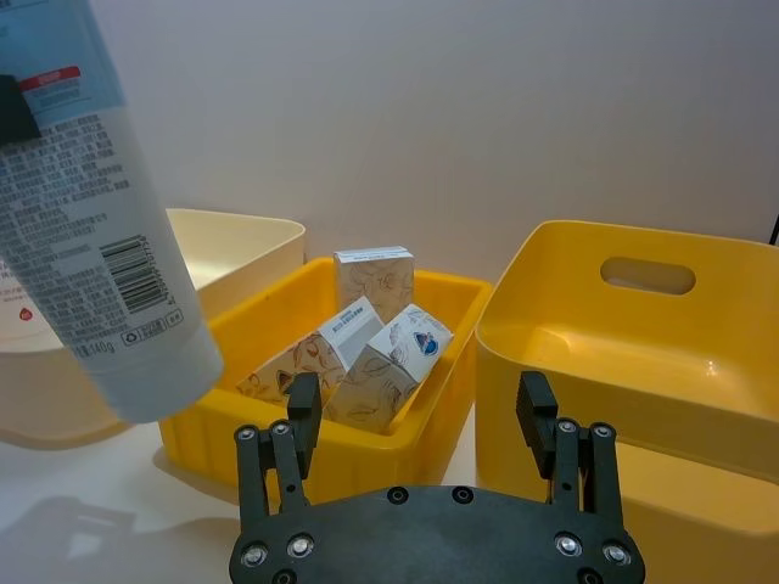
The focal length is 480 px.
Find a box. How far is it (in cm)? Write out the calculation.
Pixel: (398, 358)
Edge pixels: (360, 352), (413, 392)
Size in pixels = sqrt((413 - 360)^2 + (392 - 352)^2) = 66 px
True size ≈ 3.4 cm
Depth = focal length * true size / size in pixels = 480 * 3.4 / 66 = 24.7 cm
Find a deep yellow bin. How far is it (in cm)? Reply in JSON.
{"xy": [650, 325], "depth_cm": 45.1}
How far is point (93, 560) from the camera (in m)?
0.246
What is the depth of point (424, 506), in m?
0.117
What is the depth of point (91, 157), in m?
0.153
